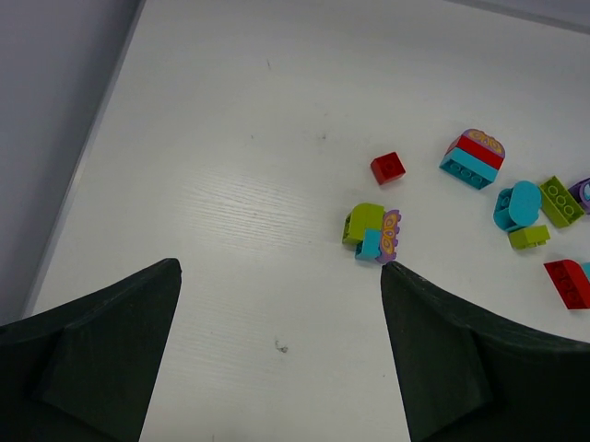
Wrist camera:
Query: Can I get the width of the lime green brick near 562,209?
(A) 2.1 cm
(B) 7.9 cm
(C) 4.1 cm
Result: (C)
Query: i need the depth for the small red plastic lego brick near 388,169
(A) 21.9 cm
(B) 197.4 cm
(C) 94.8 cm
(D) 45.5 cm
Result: (D)
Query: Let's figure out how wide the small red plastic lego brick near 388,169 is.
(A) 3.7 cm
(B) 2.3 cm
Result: (A)
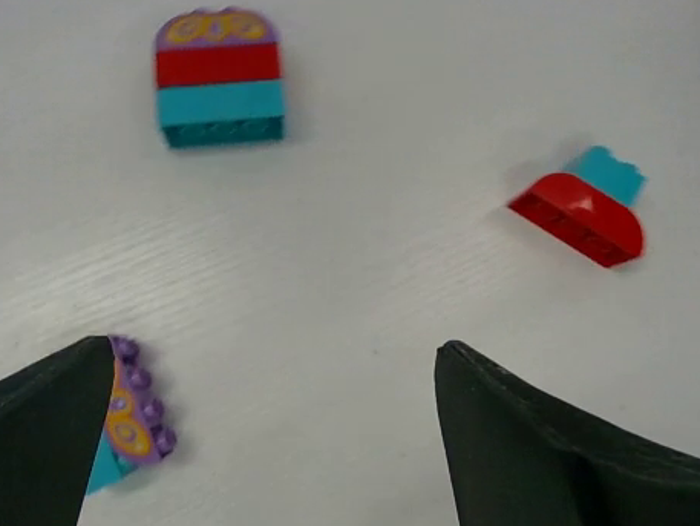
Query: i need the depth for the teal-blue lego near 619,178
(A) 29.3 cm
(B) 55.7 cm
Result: (A)
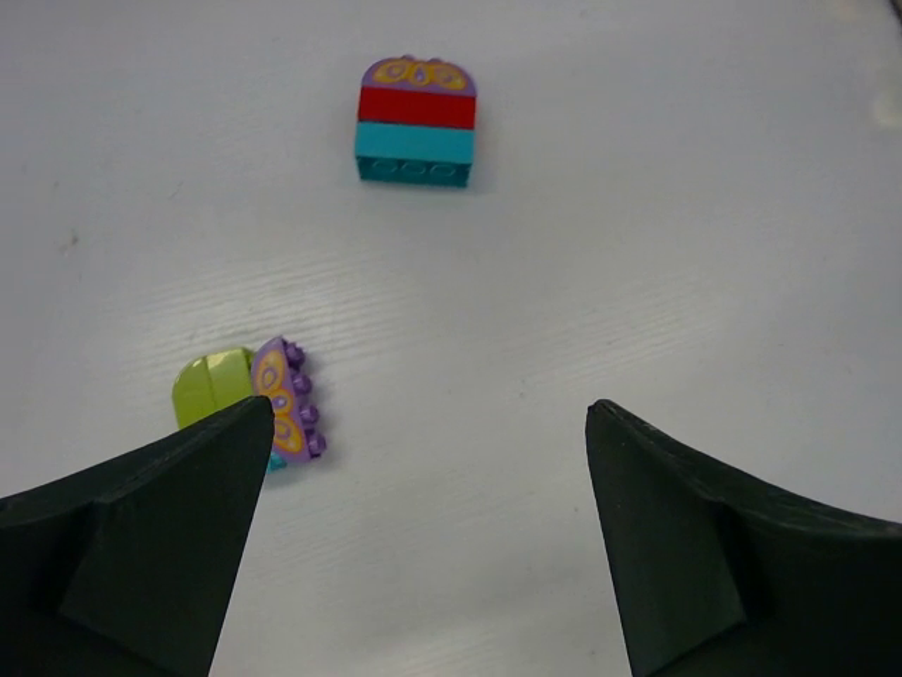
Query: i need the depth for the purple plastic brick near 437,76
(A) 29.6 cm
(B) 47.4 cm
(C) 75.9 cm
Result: (A)
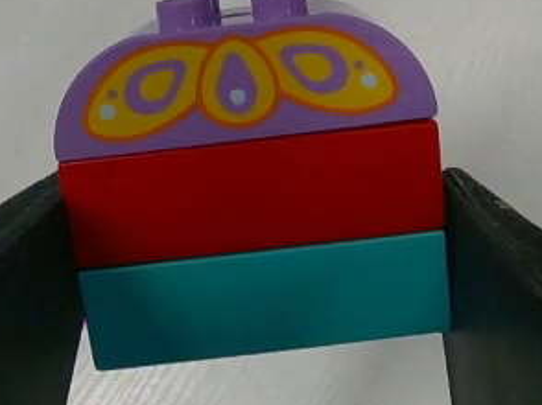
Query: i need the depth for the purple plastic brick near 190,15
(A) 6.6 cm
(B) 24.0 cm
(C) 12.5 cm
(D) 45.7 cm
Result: (C)
